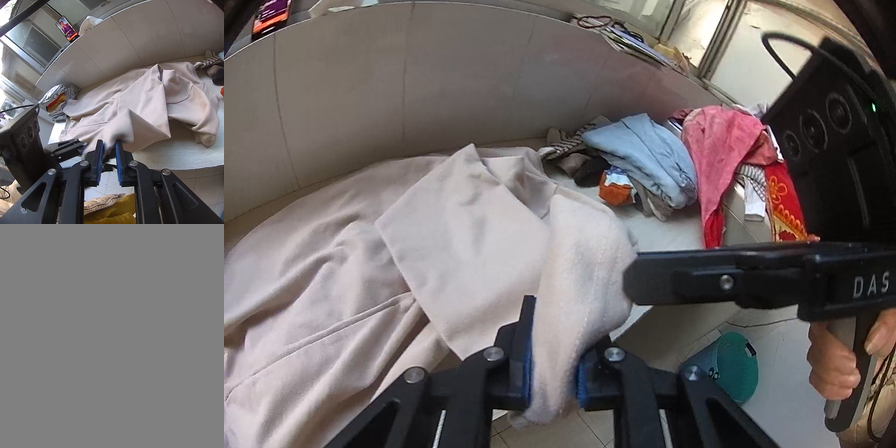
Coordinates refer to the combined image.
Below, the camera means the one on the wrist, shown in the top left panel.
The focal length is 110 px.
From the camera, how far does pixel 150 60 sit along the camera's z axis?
396mm

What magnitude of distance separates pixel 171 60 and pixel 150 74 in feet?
0.58

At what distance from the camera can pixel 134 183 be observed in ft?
0.21

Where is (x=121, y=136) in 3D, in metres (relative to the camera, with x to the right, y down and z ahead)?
(0.011, 0.029, 0.122)

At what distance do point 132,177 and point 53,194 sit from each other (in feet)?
0.18

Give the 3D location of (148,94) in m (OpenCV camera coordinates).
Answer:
(0.099, -0.047, 0.277)

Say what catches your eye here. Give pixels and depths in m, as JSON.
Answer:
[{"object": "worktop", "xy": [187, 155], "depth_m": 0.206}]

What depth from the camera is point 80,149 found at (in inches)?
6.73

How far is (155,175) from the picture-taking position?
66 mm

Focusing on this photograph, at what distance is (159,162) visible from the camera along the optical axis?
0.789ft

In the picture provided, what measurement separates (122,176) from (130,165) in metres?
0.01

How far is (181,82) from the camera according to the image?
25.5 cm

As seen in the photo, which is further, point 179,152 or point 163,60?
point 163,60

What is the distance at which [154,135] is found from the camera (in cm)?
15.4

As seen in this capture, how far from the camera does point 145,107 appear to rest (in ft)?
0.87

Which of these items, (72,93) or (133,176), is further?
(72,93)

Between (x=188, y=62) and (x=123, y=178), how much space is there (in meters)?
0.43

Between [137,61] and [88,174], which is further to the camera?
[137,61]
